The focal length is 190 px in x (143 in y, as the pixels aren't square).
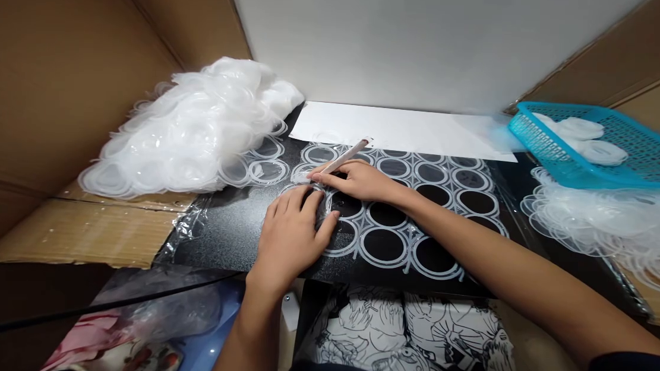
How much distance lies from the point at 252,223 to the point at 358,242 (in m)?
0.161

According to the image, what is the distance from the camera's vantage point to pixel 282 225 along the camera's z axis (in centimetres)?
24.4

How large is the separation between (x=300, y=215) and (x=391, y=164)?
22.0 cm

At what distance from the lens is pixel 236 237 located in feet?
0.893

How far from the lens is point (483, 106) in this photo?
447 millimetres

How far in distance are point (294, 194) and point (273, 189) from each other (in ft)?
0.198

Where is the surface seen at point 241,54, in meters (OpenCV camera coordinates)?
(-0.179, -0.353, 0.352)

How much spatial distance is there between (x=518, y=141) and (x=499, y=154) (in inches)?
2.89

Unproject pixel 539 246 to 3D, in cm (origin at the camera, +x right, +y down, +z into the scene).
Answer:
(31.4, 12.1, 29.0)

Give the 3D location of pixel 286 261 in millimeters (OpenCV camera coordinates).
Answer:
(-49, 113, 215)

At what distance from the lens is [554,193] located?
1.067 ft

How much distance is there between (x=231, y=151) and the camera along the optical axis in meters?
0.288

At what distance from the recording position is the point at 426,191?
33.4 centimetres

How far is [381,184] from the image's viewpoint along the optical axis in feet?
0.844

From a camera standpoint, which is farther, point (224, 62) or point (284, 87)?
point (284, 87)

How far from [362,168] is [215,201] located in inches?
9.64

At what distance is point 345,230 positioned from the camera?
28.6 cm

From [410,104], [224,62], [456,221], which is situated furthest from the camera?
[410,104]

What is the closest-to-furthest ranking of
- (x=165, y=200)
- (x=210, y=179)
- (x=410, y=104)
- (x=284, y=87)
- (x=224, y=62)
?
(x=210, y=179) → (x=165, y=200) → (x=224, y=62) → (x=284, y=87) → (x=410, y=104)

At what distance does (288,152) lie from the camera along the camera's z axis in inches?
14.47

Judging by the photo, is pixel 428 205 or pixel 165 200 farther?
pixel 165 200

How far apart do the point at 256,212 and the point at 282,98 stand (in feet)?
1.060
